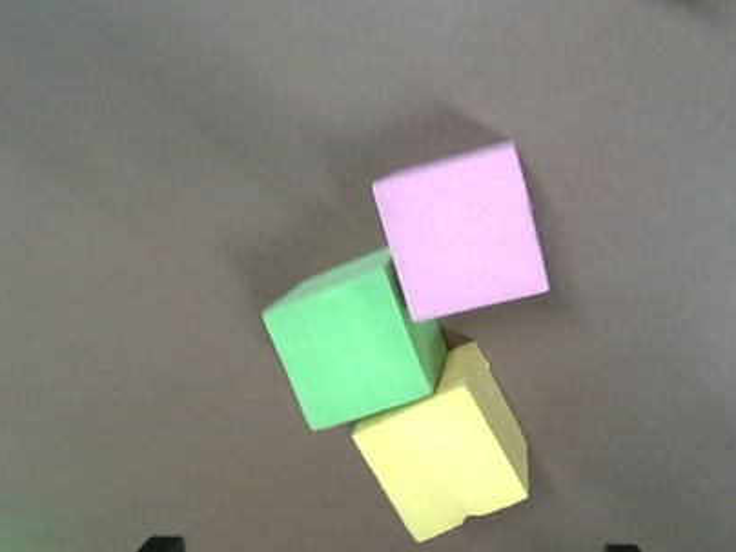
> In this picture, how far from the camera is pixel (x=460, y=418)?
The depth is 30.5 cm.
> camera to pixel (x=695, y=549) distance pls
36.1 cm.
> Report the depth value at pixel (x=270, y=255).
It's roughly 37.1 cm from the lens.
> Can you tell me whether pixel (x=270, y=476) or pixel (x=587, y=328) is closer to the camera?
Pixel (x=587, y=328) is closest.
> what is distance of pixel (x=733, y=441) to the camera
Pixel (x=733, y=441) sits about 34.3 cm away.
